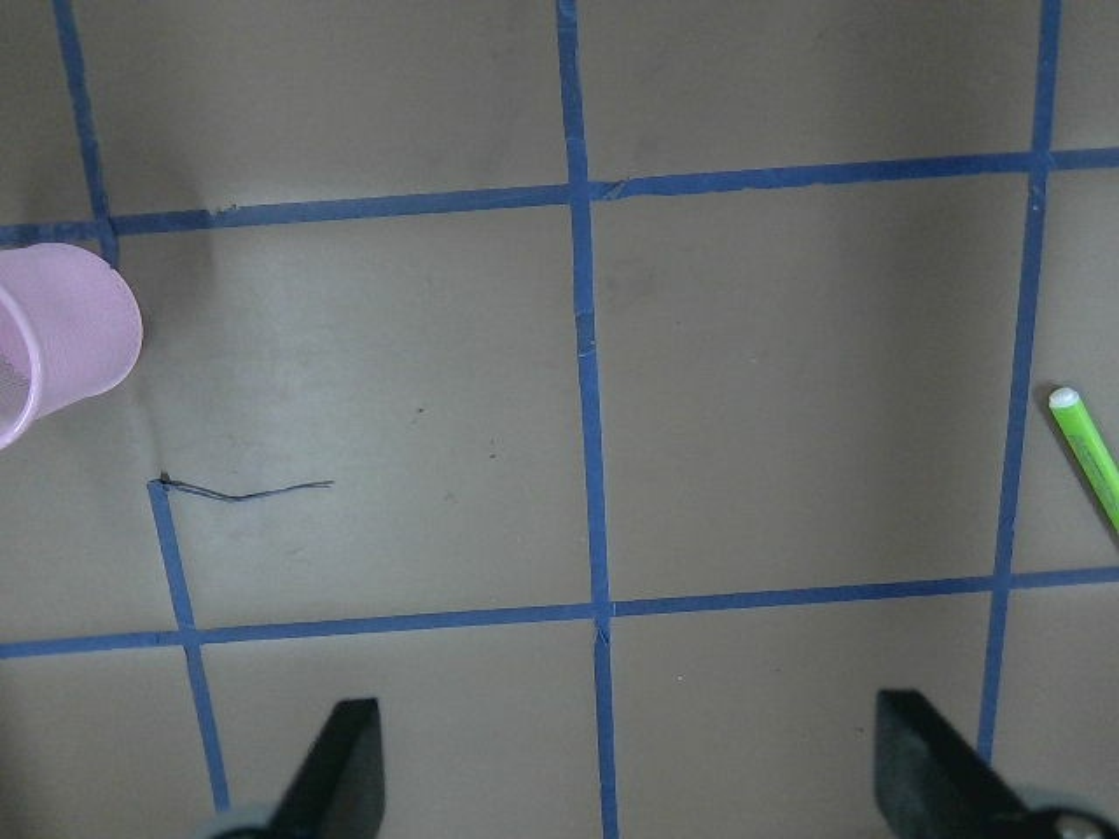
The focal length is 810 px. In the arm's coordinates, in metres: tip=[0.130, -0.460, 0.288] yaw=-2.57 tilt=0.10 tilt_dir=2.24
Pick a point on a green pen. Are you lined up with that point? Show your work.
Green pen: at (1086, 453)
Spot straight below the gripper: (579, 411)
Offset right in the image: about 0.279 m
Offset up in the image: about -0.030 m
Image right, in the arm's axes = (cos(yaw), sin(yaw)) = (cos(-2.57), sin(-2.57)) = (-0.841, -0.541)
Image up, in the arm's axes = (-sin(yaw), cos(yaw)) = (0.541, -0.841)
Move = offset right * image right + offset up * image up = 0.279 * (-0.841, -0.541) + (-0.030) * (0.541, -0.841) = (-0.251, -0.126) m
New position = tip + move = (0.130, -0.460) + (-0.251, -0.126) = (-0.121, -0.586) m
Distance to move = sqrt((-0.251)^2 + (-0.126)^2) = 0.281 m
Lined up (within 0.02 m)? 0.281 >= 0.02, so no
